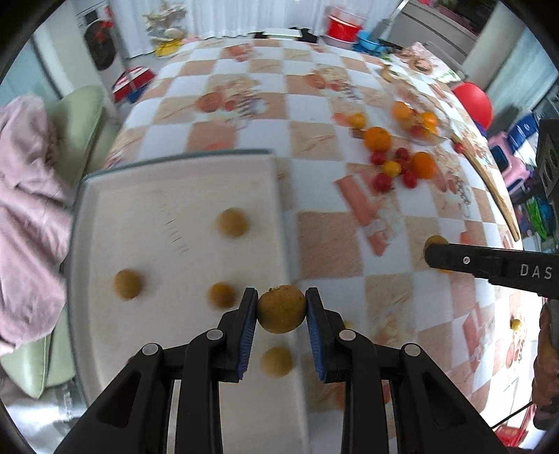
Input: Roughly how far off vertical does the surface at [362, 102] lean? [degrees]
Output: 90°
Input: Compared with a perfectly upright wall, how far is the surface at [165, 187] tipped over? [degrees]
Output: 87°
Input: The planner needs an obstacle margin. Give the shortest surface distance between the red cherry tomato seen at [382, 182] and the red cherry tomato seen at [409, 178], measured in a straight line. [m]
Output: 0.028 m
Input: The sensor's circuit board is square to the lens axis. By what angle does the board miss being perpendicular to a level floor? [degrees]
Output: 69°
